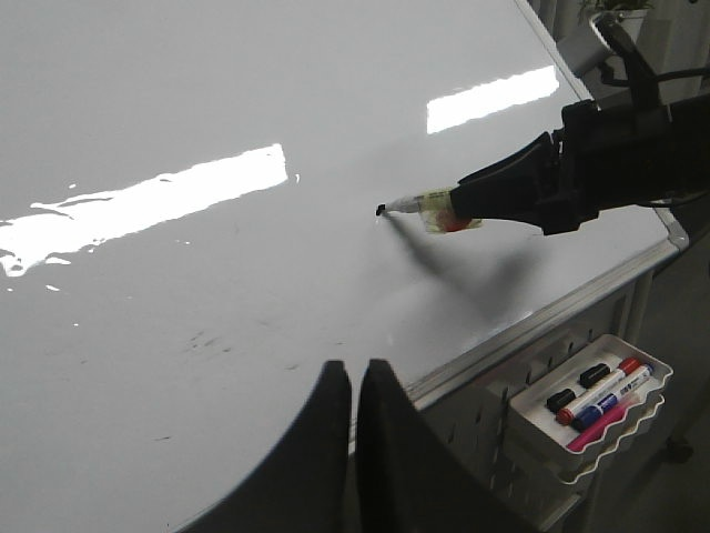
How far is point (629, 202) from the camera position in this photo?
335mm

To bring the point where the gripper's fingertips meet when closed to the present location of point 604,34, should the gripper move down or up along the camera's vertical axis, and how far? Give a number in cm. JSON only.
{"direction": "up", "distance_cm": 14.9}

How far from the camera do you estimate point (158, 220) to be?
1.177 feet

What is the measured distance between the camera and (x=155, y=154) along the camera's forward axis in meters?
0.375

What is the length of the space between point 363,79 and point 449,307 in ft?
0.701

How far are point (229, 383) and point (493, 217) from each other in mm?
209

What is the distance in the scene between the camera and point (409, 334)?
0.406 m

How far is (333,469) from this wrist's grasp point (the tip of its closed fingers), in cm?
4.3

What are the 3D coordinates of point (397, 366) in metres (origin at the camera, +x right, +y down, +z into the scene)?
(0.030, 0.087, 0.391)

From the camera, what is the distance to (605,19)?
0.307 m

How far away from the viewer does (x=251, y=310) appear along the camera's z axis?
36.1cm

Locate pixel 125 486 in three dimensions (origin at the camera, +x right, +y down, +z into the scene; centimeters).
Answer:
(-12.2, 12.9, 29.4)

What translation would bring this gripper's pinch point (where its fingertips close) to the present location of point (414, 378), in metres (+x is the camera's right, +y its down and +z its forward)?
(0.042, 0.063, 0.276)

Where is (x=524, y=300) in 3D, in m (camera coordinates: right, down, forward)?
(0.144, 0.048, 0.468)

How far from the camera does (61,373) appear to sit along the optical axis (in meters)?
0.302

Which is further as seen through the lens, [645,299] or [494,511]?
[645,299]

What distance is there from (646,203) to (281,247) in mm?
239

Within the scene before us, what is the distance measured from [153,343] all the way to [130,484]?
7.6cm

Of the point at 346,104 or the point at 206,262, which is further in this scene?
the point at 346,104

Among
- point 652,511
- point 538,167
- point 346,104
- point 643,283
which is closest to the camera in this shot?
point 538,167

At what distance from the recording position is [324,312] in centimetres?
38.3

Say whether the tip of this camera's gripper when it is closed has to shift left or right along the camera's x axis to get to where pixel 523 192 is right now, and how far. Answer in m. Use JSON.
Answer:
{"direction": "right", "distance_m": 0.111}

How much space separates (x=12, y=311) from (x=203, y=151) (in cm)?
15.7

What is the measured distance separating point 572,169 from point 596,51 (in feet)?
0.223

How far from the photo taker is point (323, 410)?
90 millimetres

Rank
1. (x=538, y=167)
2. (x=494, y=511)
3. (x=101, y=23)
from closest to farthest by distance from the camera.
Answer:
(x=494, y=511) → (x=538, y=167) → (x=101, y=23)

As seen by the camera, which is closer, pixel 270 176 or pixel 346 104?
pixel 270 176
